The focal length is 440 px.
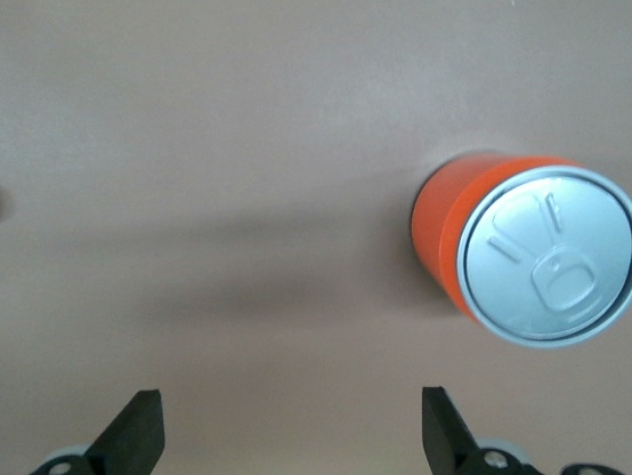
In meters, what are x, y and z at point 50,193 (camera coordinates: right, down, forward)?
(-0.366, -0.061, 0.609)

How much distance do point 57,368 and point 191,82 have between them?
0.47 m

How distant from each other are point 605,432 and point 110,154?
803mm

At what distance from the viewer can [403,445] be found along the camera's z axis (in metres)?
0.66

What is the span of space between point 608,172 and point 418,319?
314mm

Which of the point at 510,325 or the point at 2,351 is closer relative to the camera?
the point at 510,325

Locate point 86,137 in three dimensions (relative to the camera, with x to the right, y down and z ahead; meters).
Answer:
(-0.308, -0.134, 0.591)

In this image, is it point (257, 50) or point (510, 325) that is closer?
point (510, 325)

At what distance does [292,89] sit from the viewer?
1.850ft

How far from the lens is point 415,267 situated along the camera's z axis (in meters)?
0.60

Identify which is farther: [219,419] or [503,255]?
[219,419]

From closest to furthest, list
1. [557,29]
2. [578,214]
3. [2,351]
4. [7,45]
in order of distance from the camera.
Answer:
[578,214], [557,29], [7,45], [2,351]

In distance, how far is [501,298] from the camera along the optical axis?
39.2cm

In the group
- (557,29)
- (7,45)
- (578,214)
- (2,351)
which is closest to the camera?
(578,214)

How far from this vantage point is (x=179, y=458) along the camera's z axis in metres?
0.68

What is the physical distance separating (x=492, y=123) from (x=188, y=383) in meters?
0.56

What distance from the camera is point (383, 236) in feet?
1.95

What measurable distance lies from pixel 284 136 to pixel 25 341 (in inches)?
19.32

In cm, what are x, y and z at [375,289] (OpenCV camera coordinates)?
(8.3, 7.2, 61.1)

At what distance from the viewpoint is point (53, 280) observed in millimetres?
635

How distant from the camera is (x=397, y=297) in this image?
612 millimetres

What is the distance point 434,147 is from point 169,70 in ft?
1.17

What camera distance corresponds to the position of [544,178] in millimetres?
371
